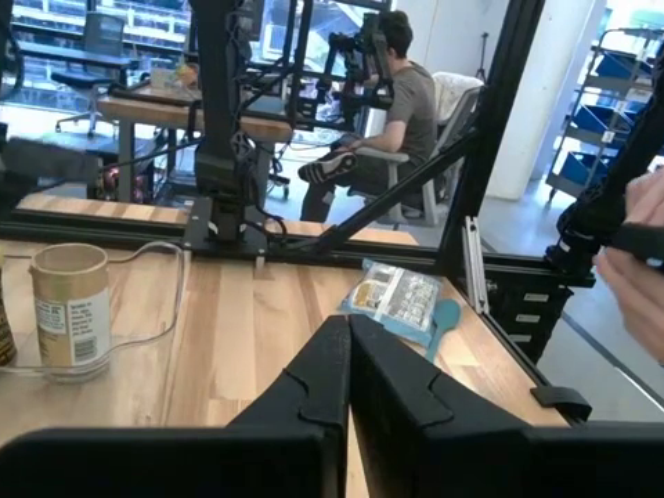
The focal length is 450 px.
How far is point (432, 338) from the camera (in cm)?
55.8
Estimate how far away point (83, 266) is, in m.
0.387
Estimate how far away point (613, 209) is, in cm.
69.9
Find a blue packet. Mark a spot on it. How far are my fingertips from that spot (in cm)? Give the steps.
Where the fingertips would meet: at (352, 331), depth: about 11.0 cm
Blue packet: at (396, 292), depth: about 57.3 cm
Ahead = object depth - fingertip depth = 57.3 - 11.0 = 46.3 cm
Right of the fingertips: about 9.8 cm
Down from the fingertips: about 3.1 cm
Distance = sqrt(ahead^2 + right^2 + down^2) = sqrt(46.3^2 + 9.8^2 + 3.1^2) = 47.4 cm
